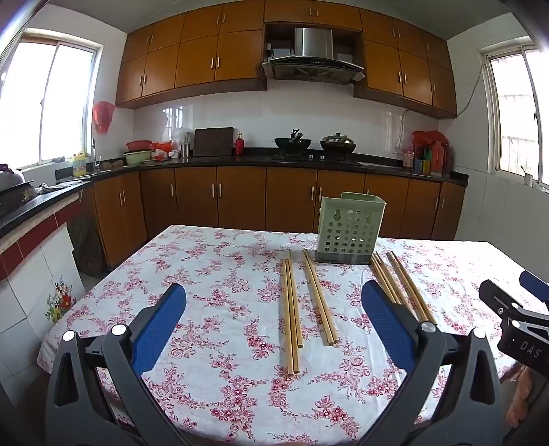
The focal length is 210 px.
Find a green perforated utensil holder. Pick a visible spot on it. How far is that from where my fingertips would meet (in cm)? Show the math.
Where the fingertips would meet: at (273, 278), depth ≈ 13.1 cm
Green perforated utensil holder: at (349, 223), depth ≈ 40.1 cm
Ahead = object depth - fingertip depth = 40.1 - 13.1 = 27.0 cm
Right of the fingertips ≈ 15.0 cm
Down from the fingertips ≈ -3.3 cm
Distance = √(ahead² + right² + down²) = √(27.0² + 15.0² + (-3.3)²) = 31.1 cm
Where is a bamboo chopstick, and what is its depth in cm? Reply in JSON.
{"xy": [284, 276], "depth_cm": 37.6}
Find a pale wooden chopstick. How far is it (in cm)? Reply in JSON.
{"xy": [410, 282], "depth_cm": 34.9}
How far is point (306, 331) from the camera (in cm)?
25.8
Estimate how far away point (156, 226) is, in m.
1.727
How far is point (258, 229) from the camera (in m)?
1.668
